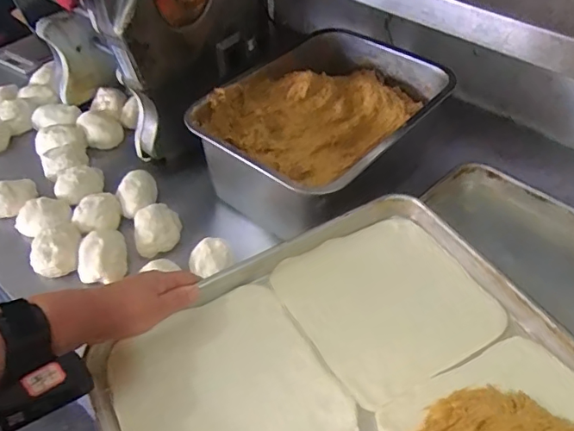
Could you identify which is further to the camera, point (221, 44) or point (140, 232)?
point (221, 44)

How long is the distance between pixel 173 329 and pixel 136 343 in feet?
0.12

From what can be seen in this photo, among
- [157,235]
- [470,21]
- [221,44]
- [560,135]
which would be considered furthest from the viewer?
[560,135]

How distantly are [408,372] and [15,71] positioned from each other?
0.98m

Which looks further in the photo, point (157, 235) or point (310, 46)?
point (310, 46)

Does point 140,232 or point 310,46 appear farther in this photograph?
point 310,46

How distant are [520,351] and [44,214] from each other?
639 mm

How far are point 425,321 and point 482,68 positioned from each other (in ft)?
2.12

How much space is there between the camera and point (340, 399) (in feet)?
1.54

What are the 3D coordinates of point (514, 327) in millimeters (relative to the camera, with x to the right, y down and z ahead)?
(225, 110, 510)

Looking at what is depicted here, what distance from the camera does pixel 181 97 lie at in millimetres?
786

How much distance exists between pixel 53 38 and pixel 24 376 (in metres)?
0.64

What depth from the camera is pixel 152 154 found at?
32.42 inches

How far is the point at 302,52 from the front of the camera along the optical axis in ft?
2.78

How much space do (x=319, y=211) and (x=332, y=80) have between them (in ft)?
0.74

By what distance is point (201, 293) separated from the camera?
53.2 centimetres

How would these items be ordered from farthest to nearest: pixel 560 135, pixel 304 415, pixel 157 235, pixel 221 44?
pixel 560 135
pixel 221 44
pixel 157 235
pixel 304 415

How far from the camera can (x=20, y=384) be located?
39.5cm

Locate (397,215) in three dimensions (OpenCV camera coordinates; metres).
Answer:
(0.132, 0.001, 0.614)

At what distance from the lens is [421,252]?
57.5cm

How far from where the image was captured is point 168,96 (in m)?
0.77

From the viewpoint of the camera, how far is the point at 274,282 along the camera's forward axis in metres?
0.56

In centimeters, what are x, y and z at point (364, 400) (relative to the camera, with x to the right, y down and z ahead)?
(7.0, 16.8, 46.9)
